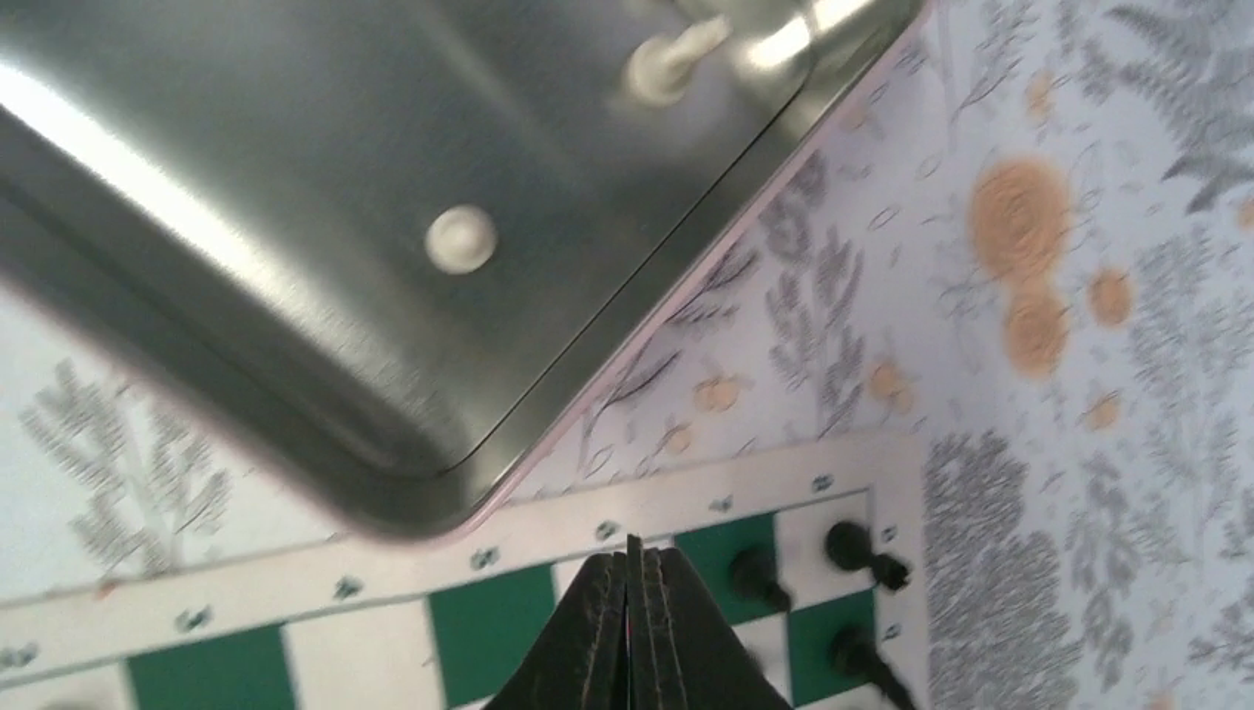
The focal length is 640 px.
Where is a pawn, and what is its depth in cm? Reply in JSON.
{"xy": [846, 543], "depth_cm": 21.2}
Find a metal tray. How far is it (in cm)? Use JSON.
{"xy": [246, 139], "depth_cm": 15.2}
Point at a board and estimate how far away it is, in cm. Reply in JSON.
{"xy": [337, 624], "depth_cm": 17.3}
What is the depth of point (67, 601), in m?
0.154
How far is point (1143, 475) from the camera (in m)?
0.259
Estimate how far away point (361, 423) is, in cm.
16.8
